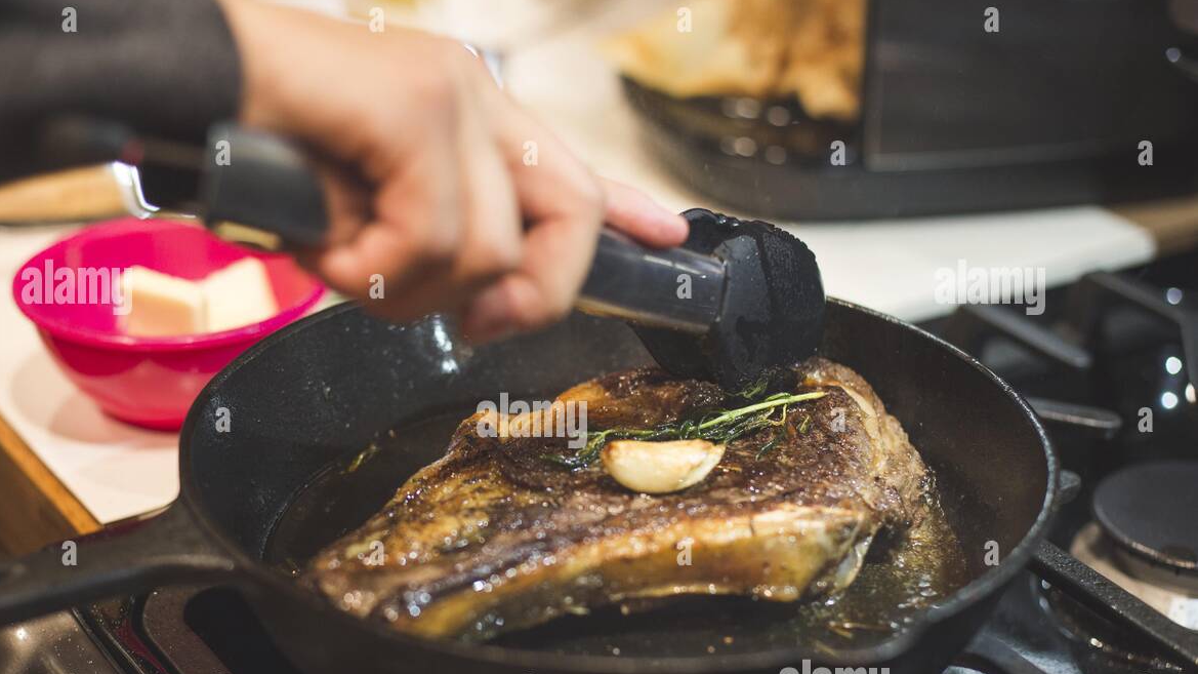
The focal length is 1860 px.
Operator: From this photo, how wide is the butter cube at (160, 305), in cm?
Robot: Best guess: 2.4 centimetres.
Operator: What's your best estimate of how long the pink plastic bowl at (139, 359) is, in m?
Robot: It's 0.107 metres long.
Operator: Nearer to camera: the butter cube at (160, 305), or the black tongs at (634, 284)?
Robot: Going with the black tongs.
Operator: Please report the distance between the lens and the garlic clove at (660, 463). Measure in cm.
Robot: It's about 56.0 centimetres away.
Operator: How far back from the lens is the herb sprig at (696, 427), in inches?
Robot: The depth is 23.3 inches.
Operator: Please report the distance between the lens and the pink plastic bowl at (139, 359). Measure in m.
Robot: It's roughly 0.666 metres from the lens.
